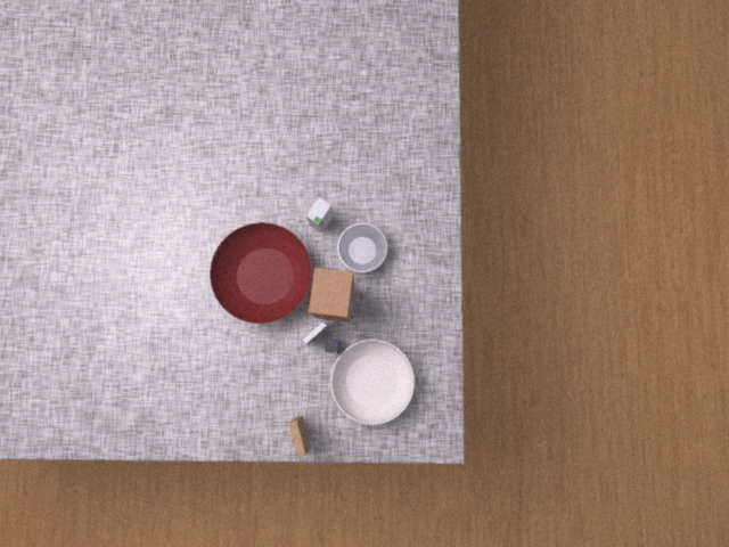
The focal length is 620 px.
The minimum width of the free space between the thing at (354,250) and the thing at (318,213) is 3.4 cm.
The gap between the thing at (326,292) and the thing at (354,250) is 1.7 cm.
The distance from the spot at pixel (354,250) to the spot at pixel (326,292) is 16.7 cm.
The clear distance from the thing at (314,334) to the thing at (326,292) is 0.6 cm.
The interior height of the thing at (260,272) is 4.4 cm.
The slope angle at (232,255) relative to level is 43°.
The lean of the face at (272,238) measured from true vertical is 46°.
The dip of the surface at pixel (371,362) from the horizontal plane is 0°.
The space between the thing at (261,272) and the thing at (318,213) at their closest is 3.2 cm.
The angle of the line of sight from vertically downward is 8°.
